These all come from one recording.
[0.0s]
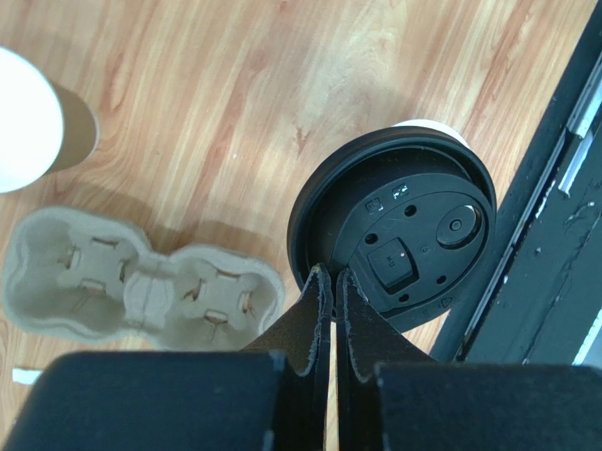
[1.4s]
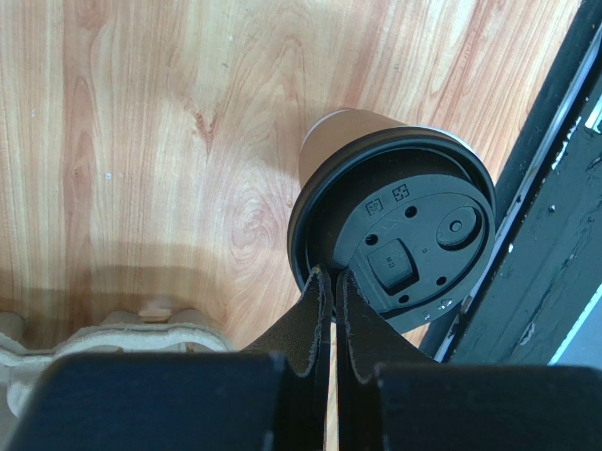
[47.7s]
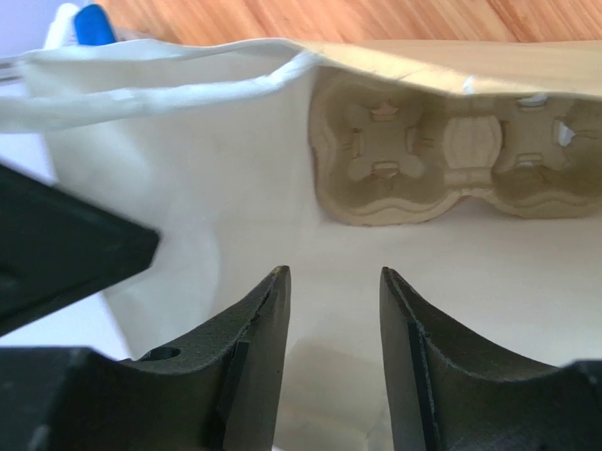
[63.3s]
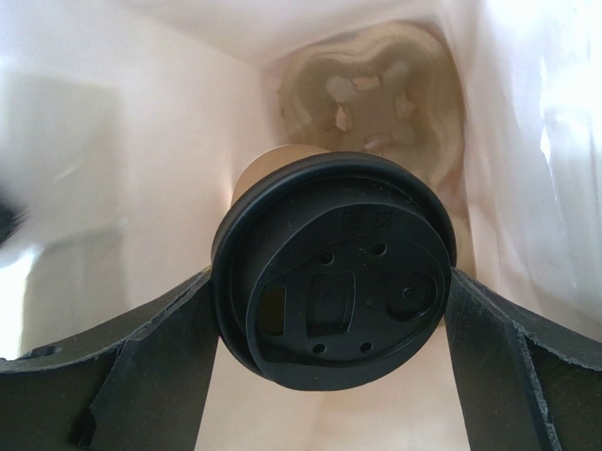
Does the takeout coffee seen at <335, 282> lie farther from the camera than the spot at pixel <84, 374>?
Yes.
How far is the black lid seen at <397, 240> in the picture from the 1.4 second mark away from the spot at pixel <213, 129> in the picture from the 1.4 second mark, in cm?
13.6 cm.
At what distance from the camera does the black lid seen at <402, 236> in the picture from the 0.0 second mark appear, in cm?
14.6 cm.
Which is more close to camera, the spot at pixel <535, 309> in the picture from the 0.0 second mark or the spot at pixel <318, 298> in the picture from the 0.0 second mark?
The spot at pixel <318, 298> in the picture from the 0.0 second mark.
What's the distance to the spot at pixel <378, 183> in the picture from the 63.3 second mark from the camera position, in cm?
12.8 cm.
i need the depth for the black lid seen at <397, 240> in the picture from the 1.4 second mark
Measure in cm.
14.7 cm.
